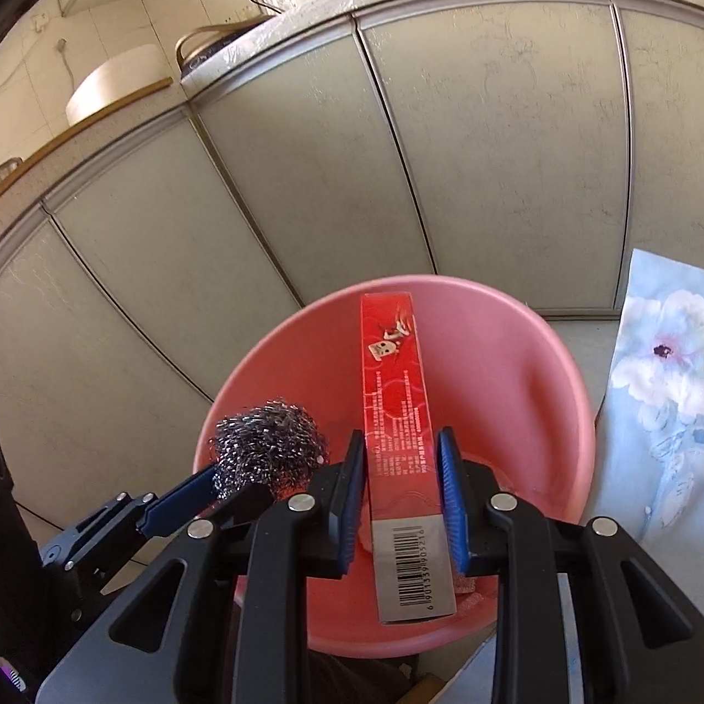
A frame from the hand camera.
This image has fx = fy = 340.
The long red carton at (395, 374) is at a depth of 13.6 centimeters.
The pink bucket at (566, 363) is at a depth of 15.0 centimeters.
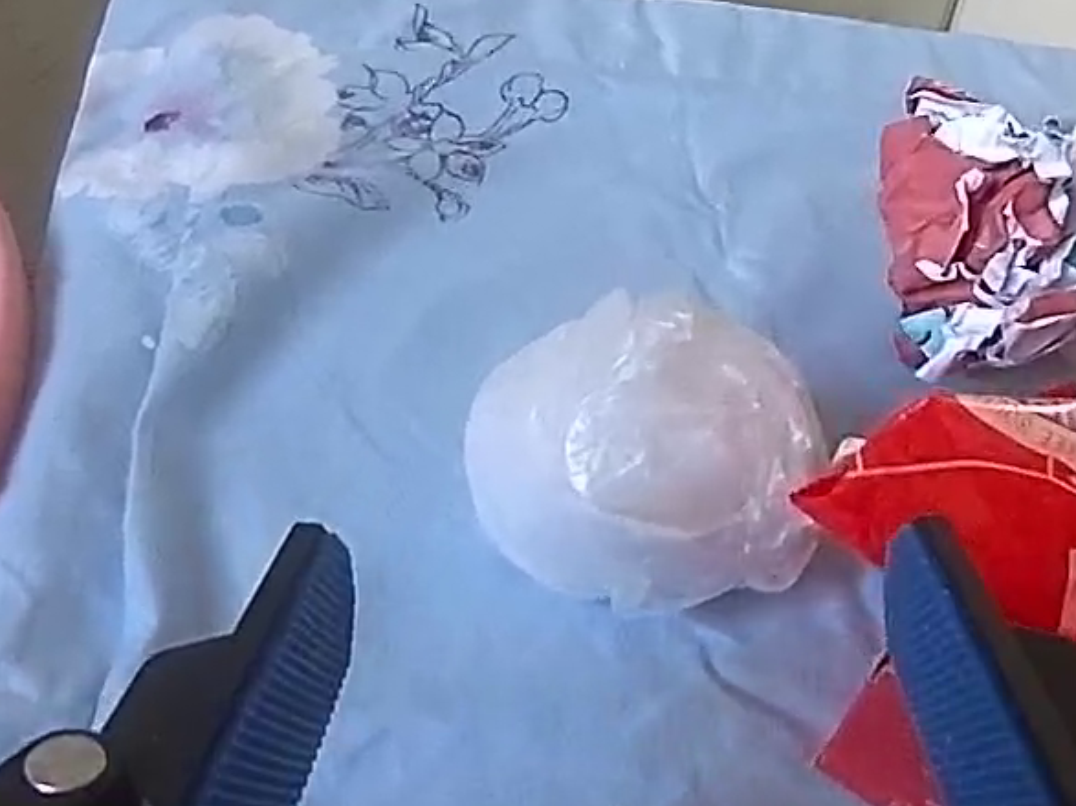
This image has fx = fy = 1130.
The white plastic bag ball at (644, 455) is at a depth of 18.2 centimeters.
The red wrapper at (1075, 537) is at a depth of 16.7 centimeters.
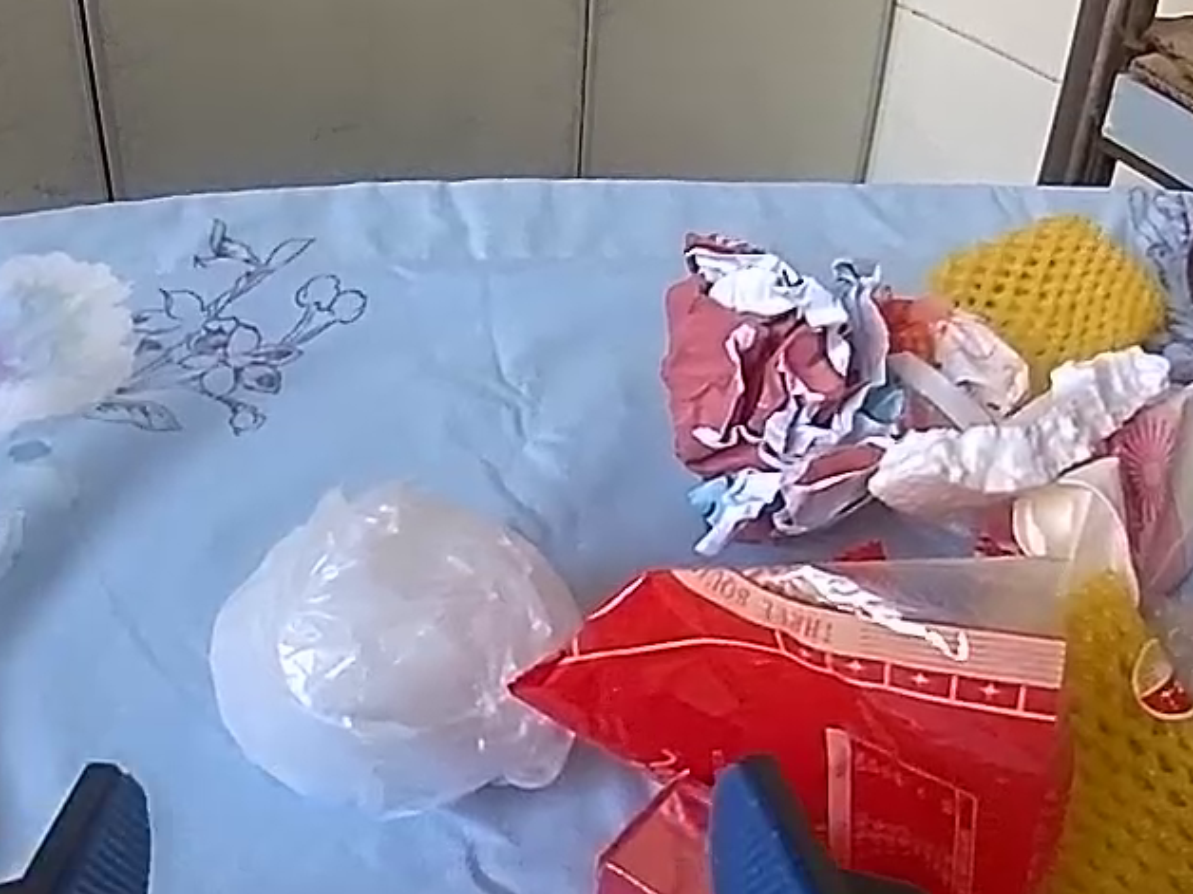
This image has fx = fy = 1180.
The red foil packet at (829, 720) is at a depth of 16.3 centimeters.
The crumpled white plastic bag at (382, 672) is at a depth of 18.7 centimeters.
